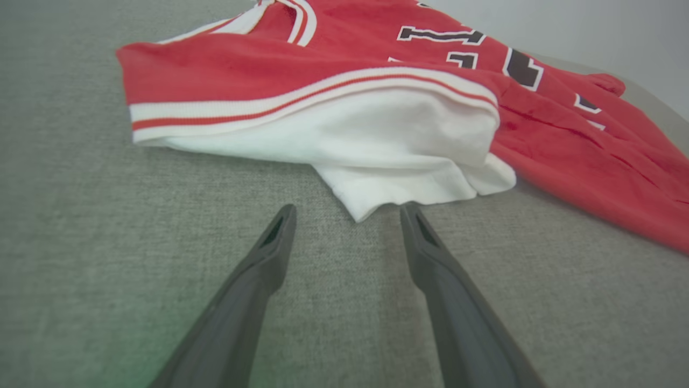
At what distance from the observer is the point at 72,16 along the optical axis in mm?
158

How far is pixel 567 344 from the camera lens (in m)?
0.109

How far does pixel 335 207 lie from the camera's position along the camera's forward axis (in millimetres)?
115

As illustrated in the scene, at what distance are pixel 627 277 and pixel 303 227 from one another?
177mm

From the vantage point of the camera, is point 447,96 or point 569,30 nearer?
point 447,96

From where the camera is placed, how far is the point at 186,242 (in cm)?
9.4

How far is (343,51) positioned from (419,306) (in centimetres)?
16.8

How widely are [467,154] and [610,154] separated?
4.23 inches

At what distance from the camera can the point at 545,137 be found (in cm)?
15.3

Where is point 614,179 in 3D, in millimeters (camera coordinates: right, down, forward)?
(160, -16, 150)

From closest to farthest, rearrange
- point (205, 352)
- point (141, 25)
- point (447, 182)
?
point (205, 352) < point (447, 182) < point (141, 25)

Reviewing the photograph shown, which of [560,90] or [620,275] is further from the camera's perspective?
[560,90]

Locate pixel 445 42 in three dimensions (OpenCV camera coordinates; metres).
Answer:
(0.072, -0.120, 0.188)

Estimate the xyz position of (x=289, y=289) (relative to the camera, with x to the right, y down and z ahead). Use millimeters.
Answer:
(-20, 30, 94)

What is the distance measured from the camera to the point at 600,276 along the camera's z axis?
0.132 metres

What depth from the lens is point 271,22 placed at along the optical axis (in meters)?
0.193

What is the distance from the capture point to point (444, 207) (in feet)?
0.427

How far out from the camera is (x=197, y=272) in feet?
0.294

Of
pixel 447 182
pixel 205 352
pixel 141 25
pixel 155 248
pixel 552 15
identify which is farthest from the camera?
pixel 552 15

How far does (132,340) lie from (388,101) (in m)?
0.122

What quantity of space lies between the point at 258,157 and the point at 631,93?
0.506 metres

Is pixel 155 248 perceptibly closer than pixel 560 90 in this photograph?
Yes

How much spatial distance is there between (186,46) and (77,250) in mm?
100
